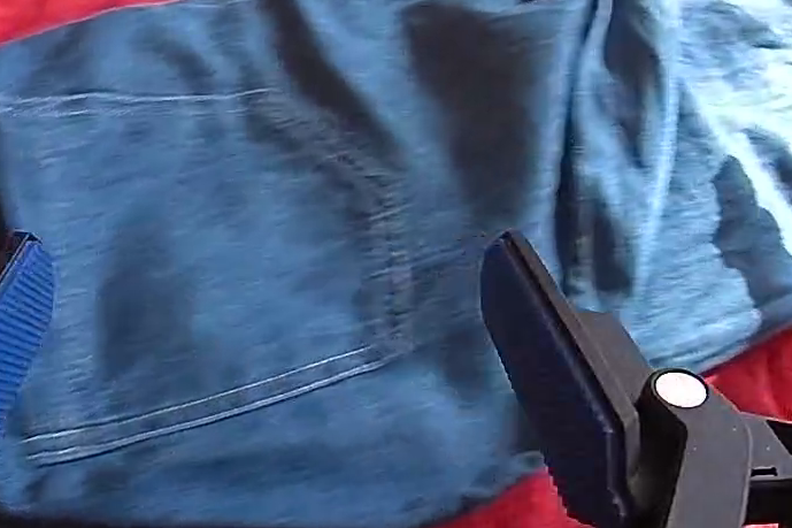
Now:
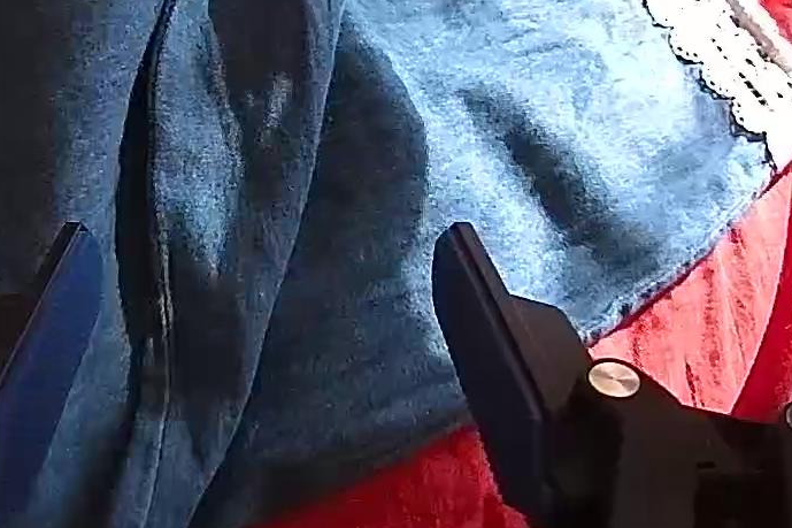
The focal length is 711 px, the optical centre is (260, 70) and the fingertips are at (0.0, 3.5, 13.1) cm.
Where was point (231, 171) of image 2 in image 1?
[624, 163]
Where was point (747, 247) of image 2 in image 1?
out of view
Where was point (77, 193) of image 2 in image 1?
[538, 166]
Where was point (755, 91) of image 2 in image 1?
out of view
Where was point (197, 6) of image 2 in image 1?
[596, 58]
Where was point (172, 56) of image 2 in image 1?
[585, 90]
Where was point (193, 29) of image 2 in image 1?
[596, 73]
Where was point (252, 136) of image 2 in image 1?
[634, 143]
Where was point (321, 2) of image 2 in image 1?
[668, 63]
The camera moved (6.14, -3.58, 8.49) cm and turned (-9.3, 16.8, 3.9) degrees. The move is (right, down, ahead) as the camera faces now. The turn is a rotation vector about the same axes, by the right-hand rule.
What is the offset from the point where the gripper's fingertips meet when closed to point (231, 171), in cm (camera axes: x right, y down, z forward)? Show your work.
Same point in image 1: (624, 163)
Lens distortion: too large to triangulate
Depth: about 16.2 cm
Right of the camera = (x - centre x) * depth / focal length = (231 - 260) * 16.2 / 711 = -0.7 cm
Down from the camera = (y - centre y) * depth / focal length = (171 - 70) * 16.2 / 711 = 2.3 cm
Offset = (right, down, depth) - fingertips = (-0.7, 2.3, 16.2) - (0.0, 3.5, 13.1) = (-0.7, -1.2, 3.1) cm
Between the fingers? no
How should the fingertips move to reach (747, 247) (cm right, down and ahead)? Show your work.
Same point in image 1: out of view, so can't triangulate
Depth: about 20.6 cm
Right of the camera: about 17.6 cm
Down from the camera: about 6.4 cm
Offset = (right, down, depth) - fingertips = (17.6, 6.4, 20.6) - (0.0, 3.5, 13.1) = (17.6, 2.9, 7.5) cm
Between the fingers? no
